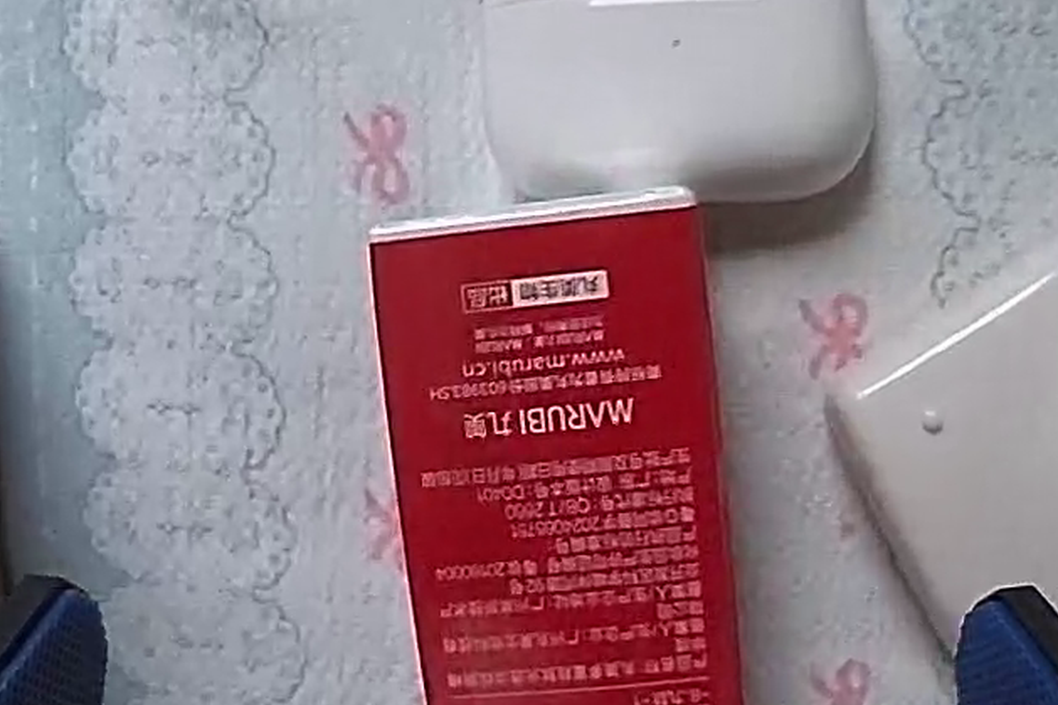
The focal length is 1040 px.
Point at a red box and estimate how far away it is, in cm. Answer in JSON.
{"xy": [549, 337], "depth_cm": 12.3}
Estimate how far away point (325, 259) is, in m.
0.162
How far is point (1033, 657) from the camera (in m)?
0.093
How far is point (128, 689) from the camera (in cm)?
16.5
